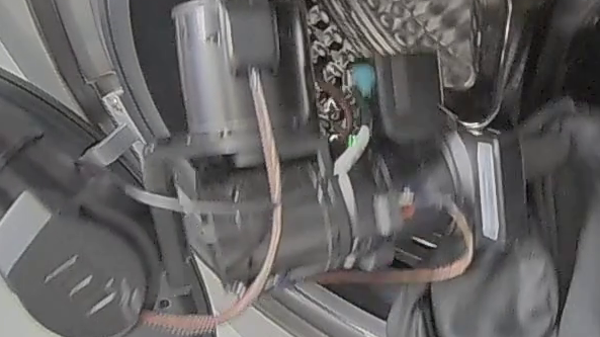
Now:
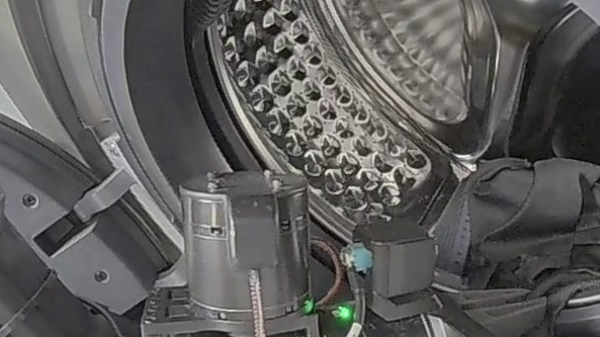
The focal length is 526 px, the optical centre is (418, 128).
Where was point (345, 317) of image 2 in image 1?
moved
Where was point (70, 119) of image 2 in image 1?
[71, 73]
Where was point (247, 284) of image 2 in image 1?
moved
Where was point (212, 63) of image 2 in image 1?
hidden
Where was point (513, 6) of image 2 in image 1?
out of view
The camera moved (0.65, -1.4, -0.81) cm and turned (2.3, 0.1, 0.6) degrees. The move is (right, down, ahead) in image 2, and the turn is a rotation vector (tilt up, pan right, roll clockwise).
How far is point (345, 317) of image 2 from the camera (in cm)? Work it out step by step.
Match in image 1: it moved, so can't triangulate
Depth: about 22.1 cm
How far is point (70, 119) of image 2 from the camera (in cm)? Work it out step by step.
Match in image 1: (71, 73)
Lens distortion: too large to triangulate
Depth: about 30.9 cm
